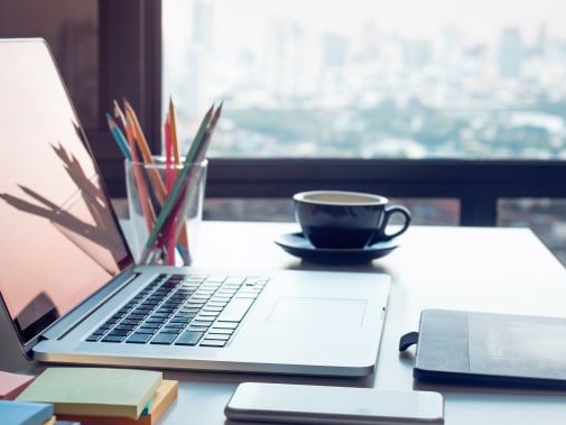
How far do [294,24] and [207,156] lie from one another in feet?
1.11

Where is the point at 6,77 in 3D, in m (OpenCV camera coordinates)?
(-0.28, -0.14, 0.97)

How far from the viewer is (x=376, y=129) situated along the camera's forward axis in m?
2.06

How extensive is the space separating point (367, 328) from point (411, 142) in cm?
128

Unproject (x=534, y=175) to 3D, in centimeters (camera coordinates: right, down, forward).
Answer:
(54, -8, 204)

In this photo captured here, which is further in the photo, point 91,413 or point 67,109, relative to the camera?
point 67,109

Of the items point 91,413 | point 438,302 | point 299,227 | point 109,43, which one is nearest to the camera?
point 91,413

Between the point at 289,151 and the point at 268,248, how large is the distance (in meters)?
0.77

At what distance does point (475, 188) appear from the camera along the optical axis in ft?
6.70

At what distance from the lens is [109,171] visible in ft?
6.48

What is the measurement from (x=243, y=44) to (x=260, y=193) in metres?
0.32

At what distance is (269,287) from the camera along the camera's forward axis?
0.99 metres

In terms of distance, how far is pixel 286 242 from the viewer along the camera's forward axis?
1250 mm

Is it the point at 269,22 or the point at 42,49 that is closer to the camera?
the point at 42,49

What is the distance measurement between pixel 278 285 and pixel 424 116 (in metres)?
1.13

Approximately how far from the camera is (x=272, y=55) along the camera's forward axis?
80.8 inches

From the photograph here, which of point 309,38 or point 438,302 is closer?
point 438,302

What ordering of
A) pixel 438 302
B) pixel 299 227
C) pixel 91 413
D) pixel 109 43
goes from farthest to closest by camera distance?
pixel 109 43 → pixel 299 227 → pixel 438 302 → pixel 91 413

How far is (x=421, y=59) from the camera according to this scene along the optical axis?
2049 mm

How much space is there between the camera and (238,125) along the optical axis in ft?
6.74

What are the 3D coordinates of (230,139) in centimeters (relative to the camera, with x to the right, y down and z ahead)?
(-11, -16, 205)

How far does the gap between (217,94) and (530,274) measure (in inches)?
42.5

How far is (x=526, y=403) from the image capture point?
67cm
